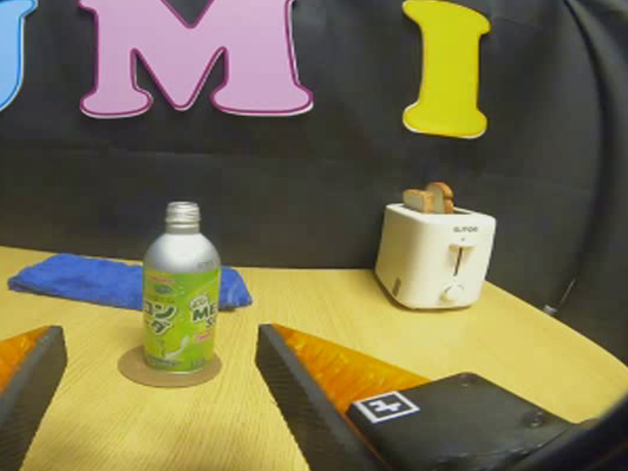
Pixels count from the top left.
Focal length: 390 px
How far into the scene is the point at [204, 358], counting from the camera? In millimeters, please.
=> 334
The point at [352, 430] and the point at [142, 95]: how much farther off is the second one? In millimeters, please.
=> 394
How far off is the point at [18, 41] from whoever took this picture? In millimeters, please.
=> 387
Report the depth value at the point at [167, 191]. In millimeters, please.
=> 564
